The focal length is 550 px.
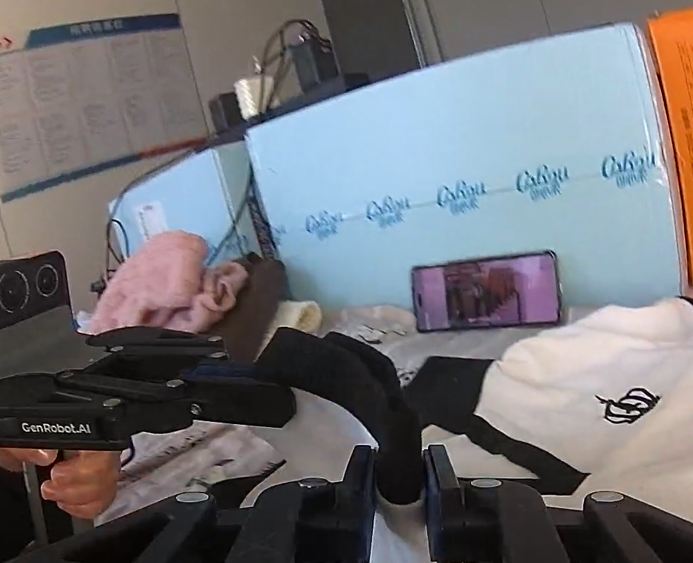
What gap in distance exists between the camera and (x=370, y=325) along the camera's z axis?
1.997ft

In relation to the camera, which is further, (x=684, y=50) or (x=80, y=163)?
(x=80, y=163)

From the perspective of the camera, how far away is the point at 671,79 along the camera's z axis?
1.481 ft

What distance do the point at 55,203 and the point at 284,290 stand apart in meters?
2.023

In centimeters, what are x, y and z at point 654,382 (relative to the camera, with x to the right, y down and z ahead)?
(19.4, 6.2, 30.8)

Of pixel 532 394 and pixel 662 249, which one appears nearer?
pixel 532 394

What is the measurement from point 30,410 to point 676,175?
1.812ft

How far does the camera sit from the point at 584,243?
501 mm

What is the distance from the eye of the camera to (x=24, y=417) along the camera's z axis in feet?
0.648

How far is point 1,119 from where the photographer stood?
2.049 meters

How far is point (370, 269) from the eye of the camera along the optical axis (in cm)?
63.5

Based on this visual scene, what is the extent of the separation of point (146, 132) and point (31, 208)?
2.338ft

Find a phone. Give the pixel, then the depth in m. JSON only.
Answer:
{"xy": [487, 290], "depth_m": 0.550}

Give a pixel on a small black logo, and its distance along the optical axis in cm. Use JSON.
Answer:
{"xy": [628, 408], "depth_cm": 29.8}

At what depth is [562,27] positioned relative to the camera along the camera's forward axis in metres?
3.570

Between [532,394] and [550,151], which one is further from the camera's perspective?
[550,151]

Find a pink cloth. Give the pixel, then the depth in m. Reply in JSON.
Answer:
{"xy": [168, 285], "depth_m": 0.621}

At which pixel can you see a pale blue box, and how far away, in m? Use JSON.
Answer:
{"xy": [465, 159], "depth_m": 0.540}

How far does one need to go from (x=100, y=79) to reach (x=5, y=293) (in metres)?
2.588

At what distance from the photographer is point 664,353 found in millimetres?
335

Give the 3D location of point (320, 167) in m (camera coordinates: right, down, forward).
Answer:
(-0.031, -0.132, 0.632)
